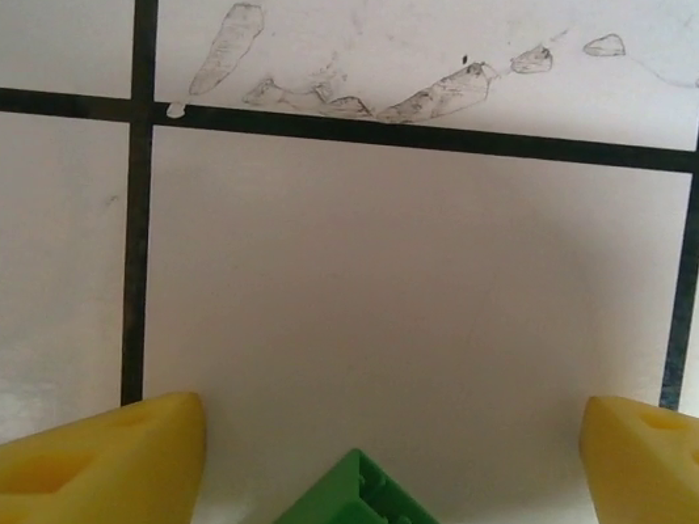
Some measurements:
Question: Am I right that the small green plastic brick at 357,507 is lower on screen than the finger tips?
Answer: yes

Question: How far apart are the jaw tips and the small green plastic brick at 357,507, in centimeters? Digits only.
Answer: 1.6

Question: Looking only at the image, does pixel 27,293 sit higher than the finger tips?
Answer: yes

